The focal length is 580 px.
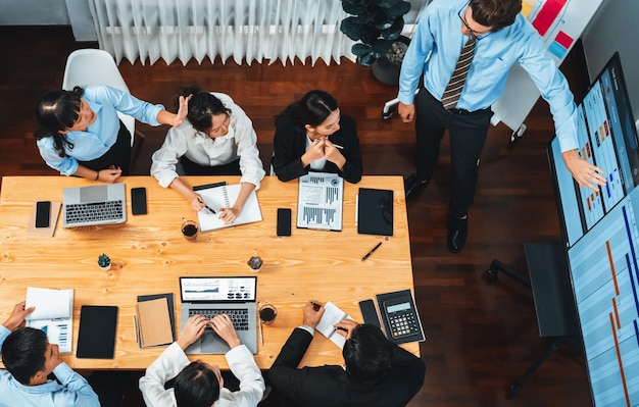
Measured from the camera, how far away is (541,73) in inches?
110

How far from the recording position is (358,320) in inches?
103

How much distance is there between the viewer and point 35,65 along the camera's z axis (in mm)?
4277

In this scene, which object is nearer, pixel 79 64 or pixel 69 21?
pixel 79 64

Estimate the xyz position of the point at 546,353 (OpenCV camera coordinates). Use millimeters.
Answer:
(1232, 814, 3160)

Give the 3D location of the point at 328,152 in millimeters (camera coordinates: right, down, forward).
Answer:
(42, -248, 2826)

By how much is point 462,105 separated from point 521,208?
1.19 metres

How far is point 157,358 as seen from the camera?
8.23 feet

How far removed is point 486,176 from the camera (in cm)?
404

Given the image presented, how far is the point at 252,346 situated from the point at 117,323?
23.9 inches

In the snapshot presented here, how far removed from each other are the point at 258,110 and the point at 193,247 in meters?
1.72

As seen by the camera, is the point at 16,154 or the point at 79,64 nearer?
the point at 79,64

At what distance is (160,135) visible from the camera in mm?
4055

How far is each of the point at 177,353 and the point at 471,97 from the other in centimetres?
191

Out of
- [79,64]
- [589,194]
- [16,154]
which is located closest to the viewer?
[589,194]

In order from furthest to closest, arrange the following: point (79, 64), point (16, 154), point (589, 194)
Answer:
point (16, 154) > point (79, 64) > point (589, 194)

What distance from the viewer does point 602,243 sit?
2535 mm

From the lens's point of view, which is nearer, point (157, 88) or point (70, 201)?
point (70, 201)

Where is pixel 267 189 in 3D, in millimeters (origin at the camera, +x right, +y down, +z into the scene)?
(-258, -71, 2914)

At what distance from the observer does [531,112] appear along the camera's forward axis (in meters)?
4.28

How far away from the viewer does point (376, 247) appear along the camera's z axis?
2.77m

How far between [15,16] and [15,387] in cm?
303

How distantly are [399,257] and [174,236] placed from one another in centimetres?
108
